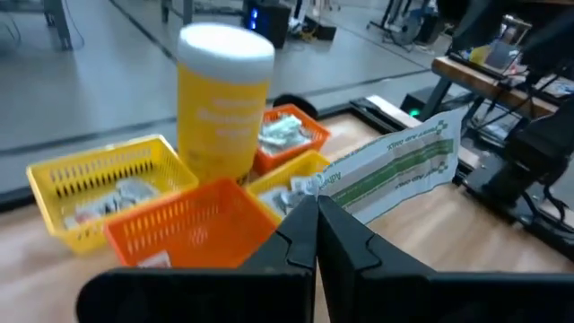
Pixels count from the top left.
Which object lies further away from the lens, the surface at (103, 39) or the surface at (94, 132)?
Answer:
surface at (103, 39)
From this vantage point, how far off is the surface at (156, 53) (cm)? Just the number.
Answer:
281
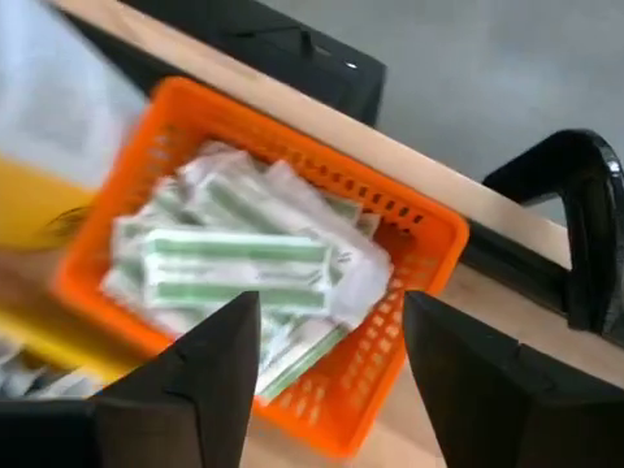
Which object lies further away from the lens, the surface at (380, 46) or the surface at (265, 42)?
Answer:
surface at (380, 46)
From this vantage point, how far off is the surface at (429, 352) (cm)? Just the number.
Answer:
9
